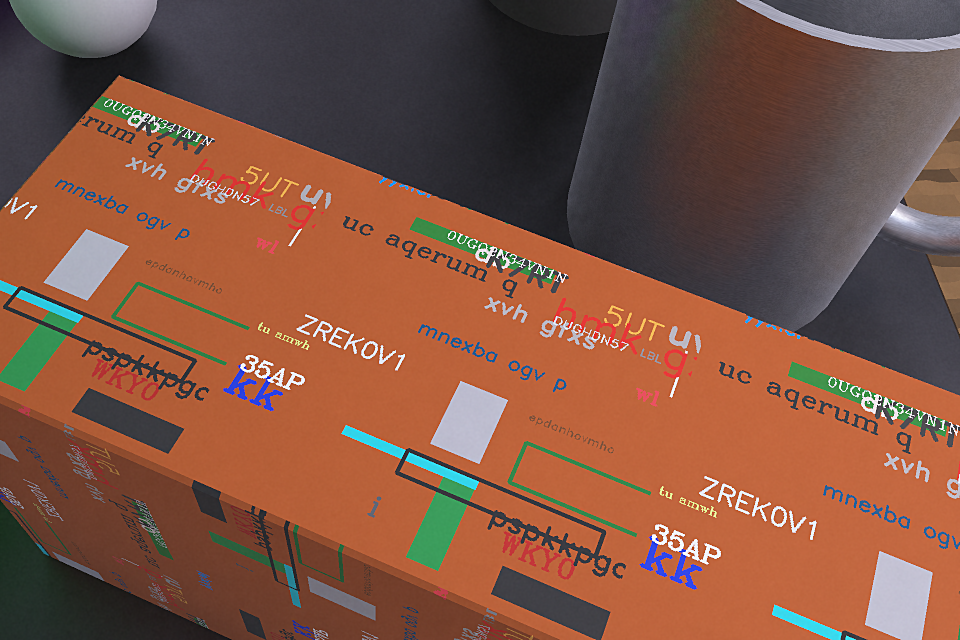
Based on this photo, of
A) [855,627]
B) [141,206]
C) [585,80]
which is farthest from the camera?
[585,80]

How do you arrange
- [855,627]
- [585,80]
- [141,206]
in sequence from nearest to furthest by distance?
[855,627], [141,206], [585,80]

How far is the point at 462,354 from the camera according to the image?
15.1cm

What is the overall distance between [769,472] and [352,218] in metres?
0.075

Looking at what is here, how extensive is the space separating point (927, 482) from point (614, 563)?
0.049m

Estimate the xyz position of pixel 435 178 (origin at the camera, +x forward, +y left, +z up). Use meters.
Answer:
(0.282, 0.012, 0.039)

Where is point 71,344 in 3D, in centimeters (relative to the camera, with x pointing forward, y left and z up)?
(14.6, 5.9, -0.4)

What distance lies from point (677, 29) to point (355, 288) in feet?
0.283

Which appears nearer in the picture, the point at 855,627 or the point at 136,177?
the point at 855,627

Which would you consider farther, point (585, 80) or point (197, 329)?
point (585, 80)

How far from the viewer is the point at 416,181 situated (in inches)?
11.07

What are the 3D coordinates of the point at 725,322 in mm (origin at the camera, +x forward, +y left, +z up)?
(159, -38, 0)

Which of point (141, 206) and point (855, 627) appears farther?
point (141, 206)

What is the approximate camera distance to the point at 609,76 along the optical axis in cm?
22.9

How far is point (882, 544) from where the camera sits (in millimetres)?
141

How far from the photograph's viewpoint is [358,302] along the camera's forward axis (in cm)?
15.4

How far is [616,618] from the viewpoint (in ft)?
0.434

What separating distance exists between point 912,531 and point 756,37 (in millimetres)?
91

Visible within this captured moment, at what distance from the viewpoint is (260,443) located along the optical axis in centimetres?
14.1

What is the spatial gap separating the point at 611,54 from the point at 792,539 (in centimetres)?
12.6

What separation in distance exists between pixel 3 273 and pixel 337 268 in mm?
49

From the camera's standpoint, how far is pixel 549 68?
30.9 centimetres

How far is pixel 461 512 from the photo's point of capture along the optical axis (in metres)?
0.138
